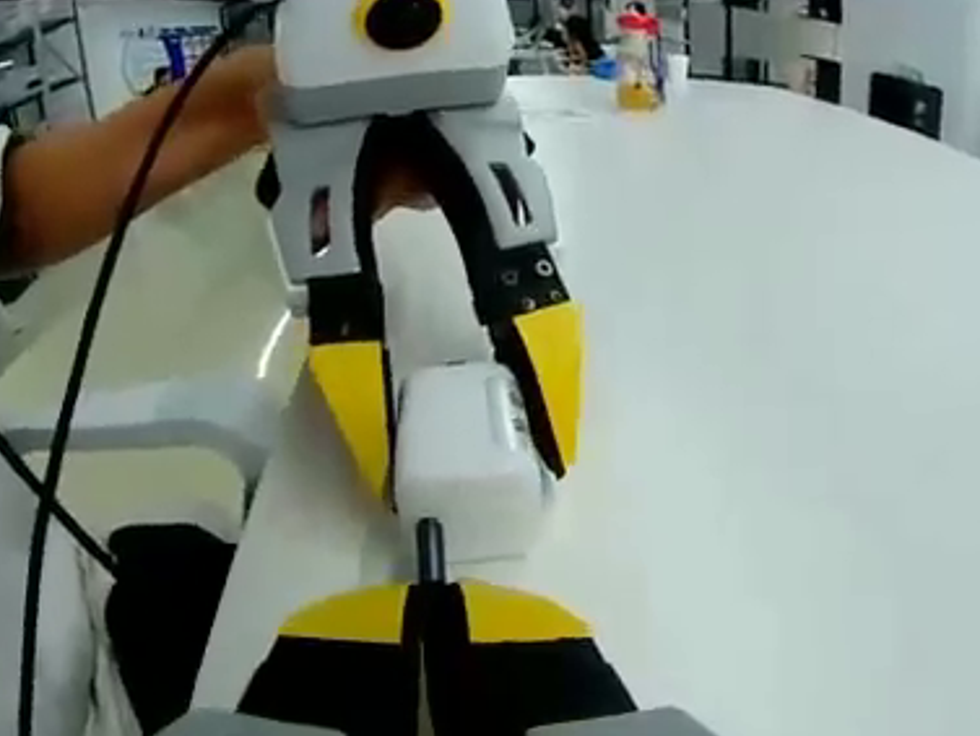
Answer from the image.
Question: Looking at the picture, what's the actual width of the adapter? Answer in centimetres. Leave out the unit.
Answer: 3.6

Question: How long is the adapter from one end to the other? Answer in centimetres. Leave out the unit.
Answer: 5.6

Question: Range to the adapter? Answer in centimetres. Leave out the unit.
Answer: 13.3

